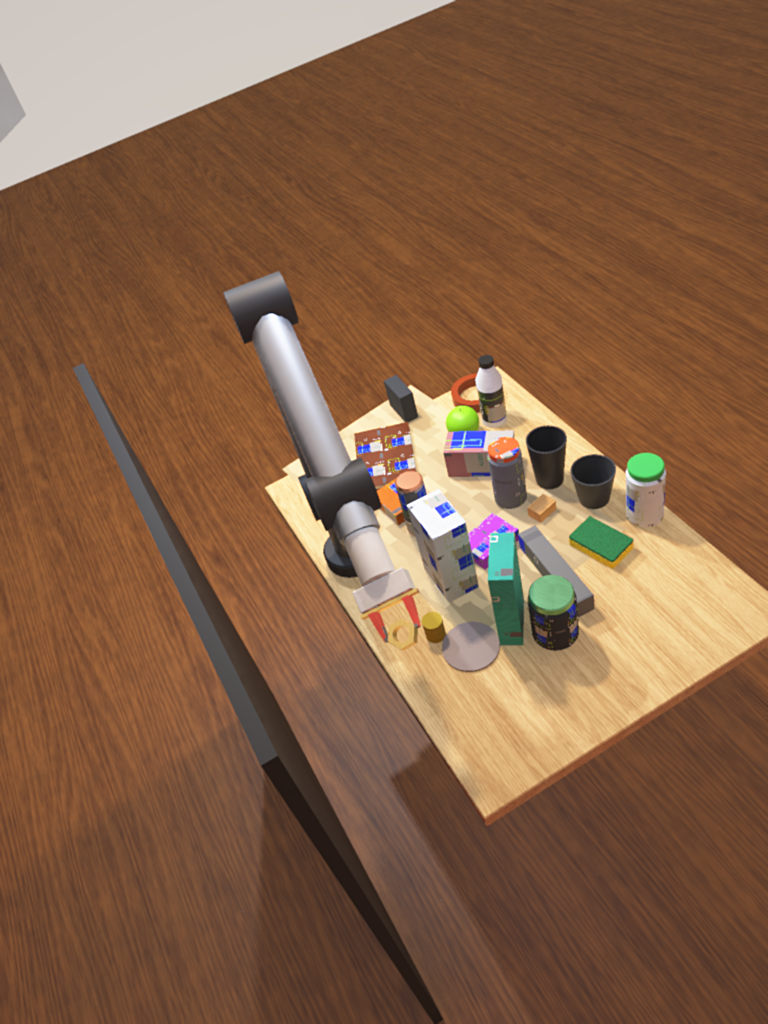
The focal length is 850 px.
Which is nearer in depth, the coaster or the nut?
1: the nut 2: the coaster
1
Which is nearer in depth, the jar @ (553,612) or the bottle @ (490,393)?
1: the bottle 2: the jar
2
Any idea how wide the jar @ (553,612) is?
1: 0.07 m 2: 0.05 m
1
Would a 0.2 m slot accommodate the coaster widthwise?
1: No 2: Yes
2
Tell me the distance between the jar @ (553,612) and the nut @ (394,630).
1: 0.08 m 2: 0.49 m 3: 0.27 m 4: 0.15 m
3
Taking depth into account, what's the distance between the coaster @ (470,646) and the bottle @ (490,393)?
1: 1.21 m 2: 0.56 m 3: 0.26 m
2
